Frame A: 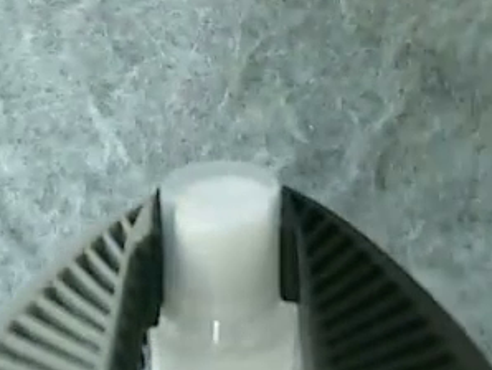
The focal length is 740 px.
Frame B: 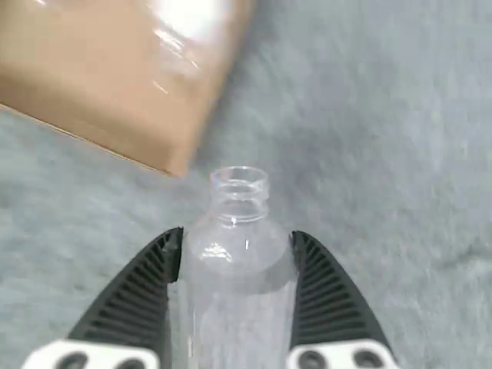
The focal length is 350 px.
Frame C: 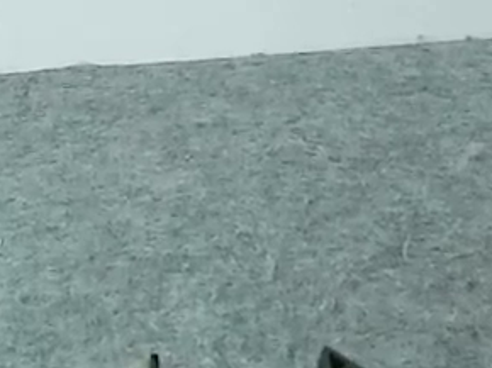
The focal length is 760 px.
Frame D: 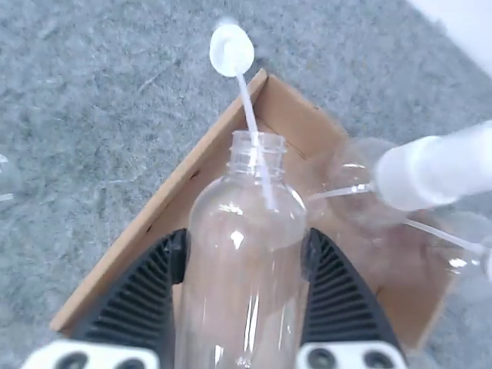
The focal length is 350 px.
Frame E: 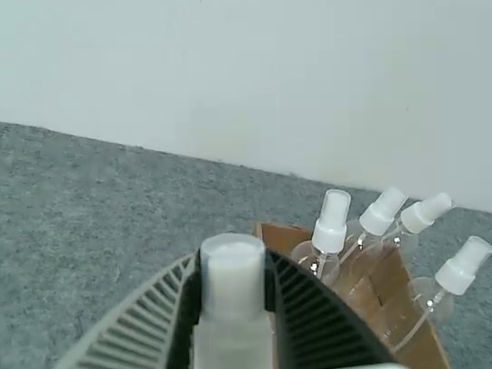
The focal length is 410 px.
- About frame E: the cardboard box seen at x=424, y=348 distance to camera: 0.305 m
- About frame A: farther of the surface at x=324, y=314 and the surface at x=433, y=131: the surface at x=433, y=131
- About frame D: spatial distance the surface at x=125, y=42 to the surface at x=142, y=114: 0.049 m
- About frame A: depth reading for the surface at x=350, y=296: 0.106 m
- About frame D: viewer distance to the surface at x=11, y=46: 0.209 m
